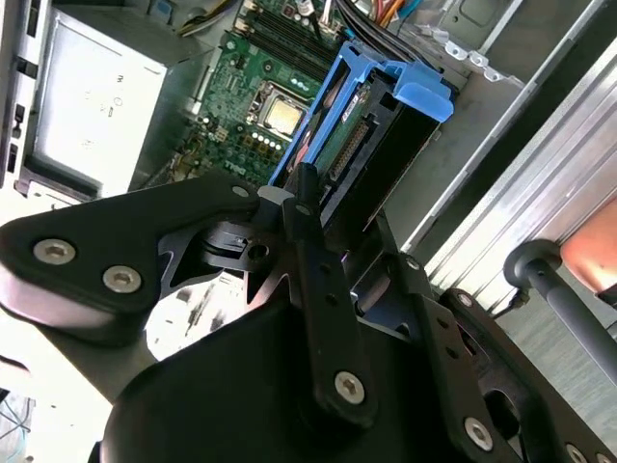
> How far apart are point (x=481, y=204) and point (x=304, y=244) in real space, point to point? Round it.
18 inches.
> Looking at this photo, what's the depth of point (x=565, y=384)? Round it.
76 inches.
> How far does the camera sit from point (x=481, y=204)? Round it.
20 inches.
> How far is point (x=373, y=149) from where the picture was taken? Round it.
5 inches.
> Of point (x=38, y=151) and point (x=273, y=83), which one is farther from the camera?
Point (x=273, y=83).
